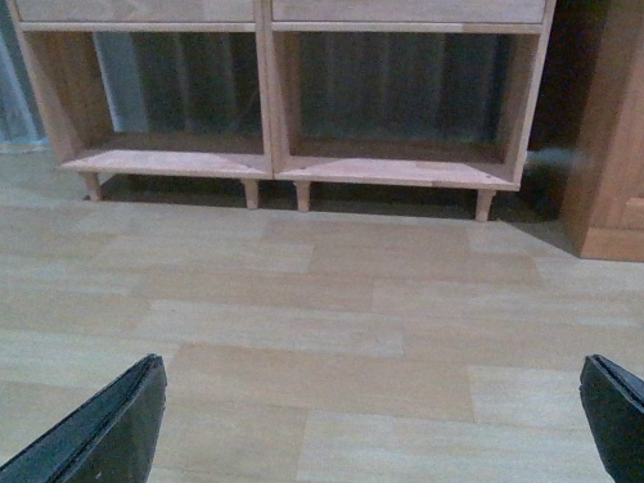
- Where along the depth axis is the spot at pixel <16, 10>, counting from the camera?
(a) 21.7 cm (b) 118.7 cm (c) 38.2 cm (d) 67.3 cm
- b
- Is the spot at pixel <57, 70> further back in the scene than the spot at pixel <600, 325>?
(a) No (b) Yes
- b
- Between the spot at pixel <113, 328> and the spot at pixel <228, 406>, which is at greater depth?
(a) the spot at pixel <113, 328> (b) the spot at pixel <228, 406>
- a
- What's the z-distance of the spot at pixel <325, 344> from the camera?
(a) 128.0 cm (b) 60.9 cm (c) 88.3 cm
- c
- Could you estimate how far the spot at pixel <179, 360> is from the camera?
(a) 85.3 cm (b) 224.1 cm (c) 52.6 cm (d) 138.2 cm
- a
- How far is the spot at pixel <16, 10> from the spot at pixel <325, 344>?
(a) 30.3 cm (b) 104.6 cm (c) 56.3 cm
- b
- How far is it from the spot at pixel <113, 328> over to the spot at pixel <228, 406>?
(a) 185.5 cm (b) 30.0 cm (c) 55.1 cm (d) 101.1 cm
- b
